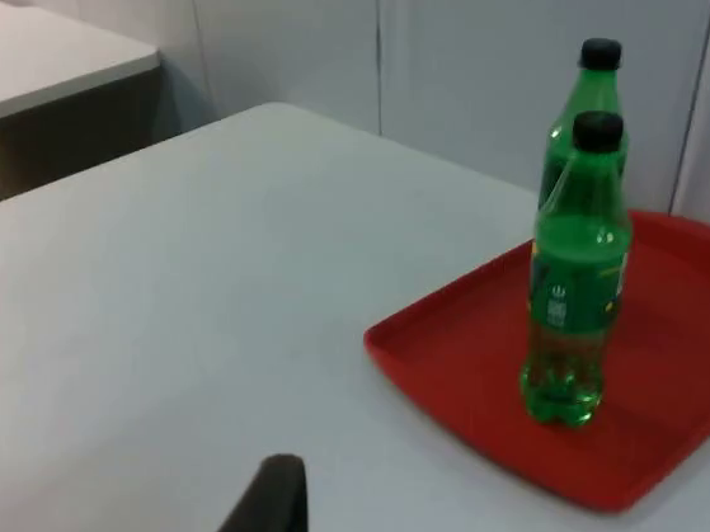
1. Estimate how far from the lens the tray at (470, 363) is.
65.4 centimetres.
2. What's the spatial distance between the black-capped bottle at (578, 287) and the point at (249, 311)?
32.9 centimetres.
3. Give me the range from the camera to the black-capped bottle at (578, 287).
51.5 centimetres.
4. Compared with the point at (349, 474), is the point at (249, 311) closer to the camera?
Nope.
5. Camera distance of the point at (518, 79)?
86.1 centimetres.
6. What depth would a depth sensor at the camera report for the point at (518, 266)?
77.4 centimetres.
